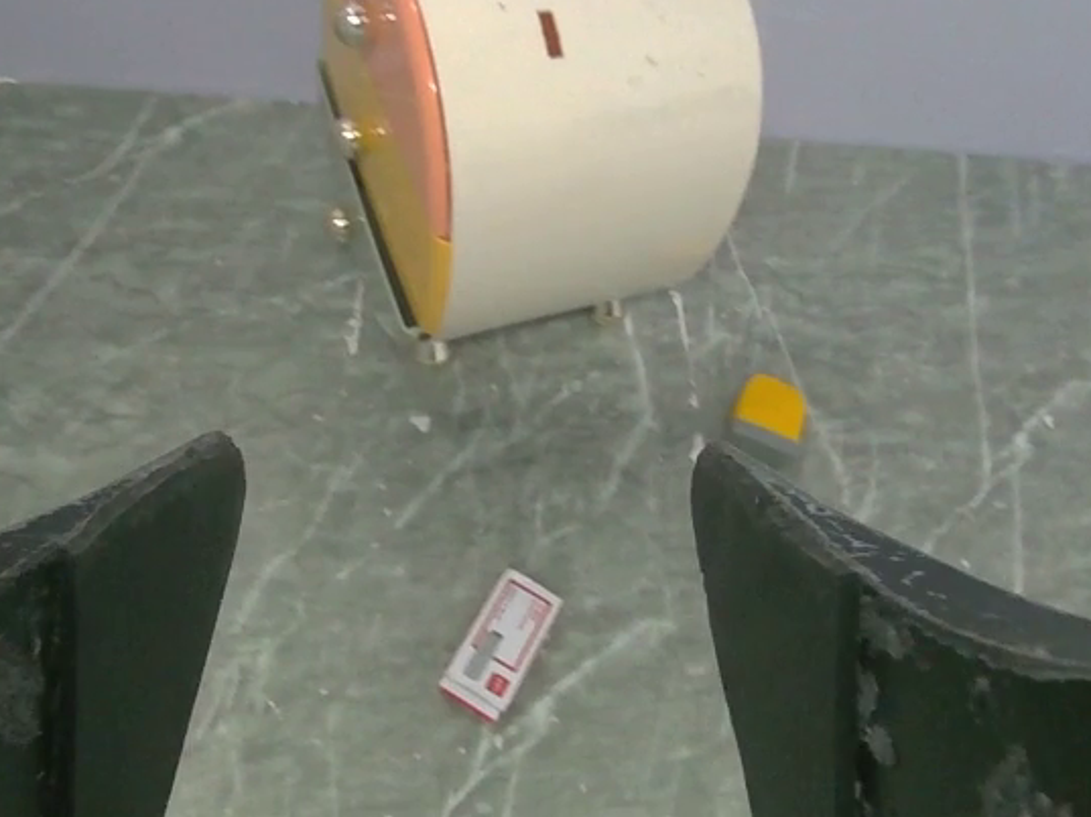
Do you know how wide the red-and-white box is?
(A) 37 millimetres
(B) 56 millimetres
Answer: A
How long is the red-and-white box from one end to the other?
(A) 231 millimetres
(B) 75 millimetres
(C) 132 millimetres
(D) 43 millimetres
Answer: B
